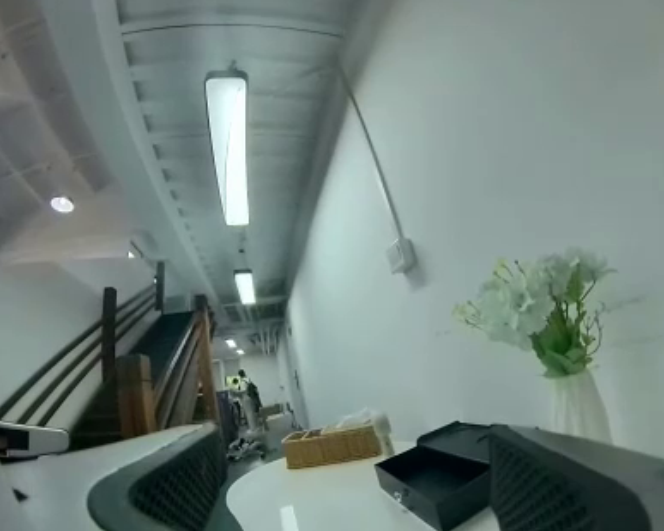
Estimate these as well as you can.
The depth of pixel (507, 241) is 45 centimetres.
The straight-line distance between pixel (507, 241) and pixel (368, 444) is 67 centimetres.
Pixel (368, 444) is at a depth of 66 centimetres.
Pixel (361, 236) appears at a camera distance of 116 centimetres.
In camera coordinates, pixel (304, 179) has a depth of 229 centimetres.
